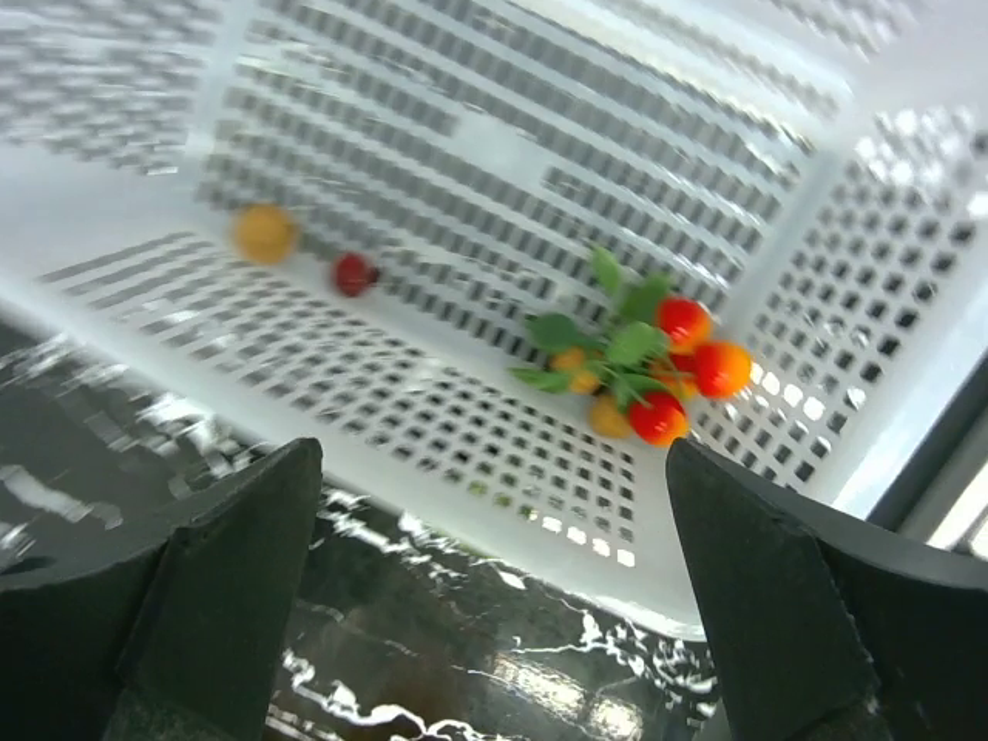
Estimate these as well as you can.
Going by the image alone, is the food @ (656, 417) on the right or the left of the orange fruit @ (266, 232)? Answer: right
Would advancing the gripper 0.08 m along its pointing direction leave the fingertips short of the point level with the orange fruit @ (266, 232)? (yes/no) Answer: yes
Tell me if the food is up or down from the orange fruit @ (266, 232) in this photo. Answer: down
